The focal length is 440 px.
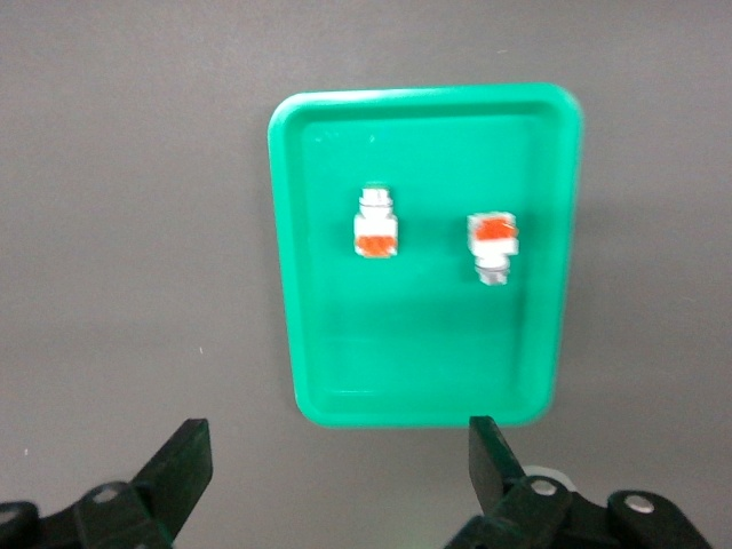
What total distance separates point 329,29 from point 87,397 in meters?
0.476

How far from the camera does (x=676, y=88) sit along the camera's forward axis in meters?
0.384

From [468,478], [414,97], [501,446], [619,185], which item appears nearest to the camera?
[501,446]

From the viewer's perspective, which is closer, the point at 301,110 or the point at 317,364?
the point at 301,110

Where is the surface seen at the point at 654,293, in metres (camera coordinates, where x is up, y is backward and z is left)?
(-0.014, -0.444, -0.288)

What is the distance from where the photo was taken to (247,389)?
19.58 inches

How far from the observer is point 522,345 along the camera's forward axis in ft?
1.524

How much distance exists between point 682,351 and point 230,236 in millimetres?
483

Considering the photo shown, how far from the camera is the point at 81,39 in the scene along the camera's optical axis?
0.389 metres

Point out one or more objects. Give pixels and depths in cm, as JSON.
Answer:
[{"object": "tray", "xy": [320, 286], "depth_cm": 45.2}]

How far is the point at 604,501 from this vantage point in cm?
52.9

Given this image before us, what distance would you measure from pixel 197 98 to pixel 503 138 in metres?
0.281

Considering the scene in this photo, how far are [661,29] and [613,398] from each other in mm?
361

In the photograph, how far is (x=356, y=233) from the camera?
404mm

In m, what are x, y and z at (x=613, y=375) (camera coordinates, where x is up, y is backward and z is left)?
(-0.104, -0.475, -0.263)

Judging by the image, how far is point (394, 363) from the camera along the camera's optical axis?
1.569 feet

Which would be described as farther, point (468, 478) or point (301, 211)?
point (468, 478)

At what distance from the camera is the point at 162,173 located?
42.3cm
